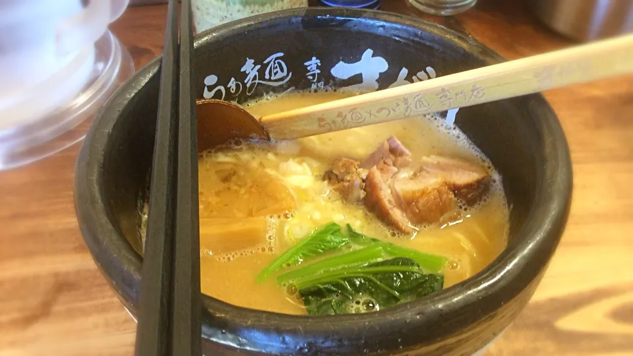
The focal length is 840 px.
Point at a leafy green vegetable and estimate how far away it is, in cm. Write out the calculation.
Location: (366, 287)
Opposite edges: (301, 296), (443, 277)
Span in the image = √((443 - 301)² + (296 - 277)²) = 143 px
Real span ≈ 5.8 cm
Depth = focal length × real span / span in the image = 840 × 5.8 / 143 = 34.1 cm
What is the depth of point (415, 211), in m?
0.377
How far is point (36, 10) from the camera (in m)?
0.432
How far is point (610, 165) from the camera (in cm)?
43.5
